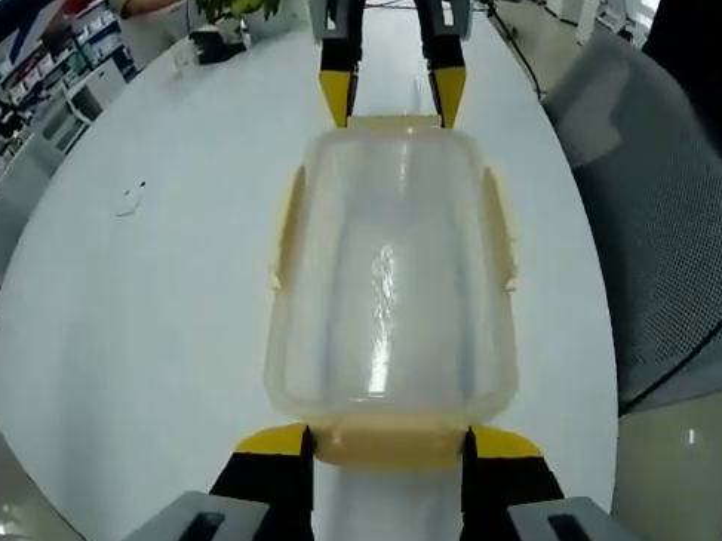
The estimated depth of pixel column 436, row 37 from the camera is 14.9 centimetres.
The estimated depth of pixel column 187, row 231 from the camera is 31.8 centimetres.
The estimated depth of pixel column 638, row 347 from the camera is 18.2 centimetres.
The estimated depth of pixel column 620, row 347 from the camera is 20.4 centimetres.
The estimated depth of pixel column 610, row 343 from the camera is 20.4 centimetres.
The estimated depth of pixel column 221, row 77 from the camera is 52.5 centimetres.
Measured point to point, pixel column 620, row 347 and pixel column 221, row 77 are 78.3 centimetres apart.
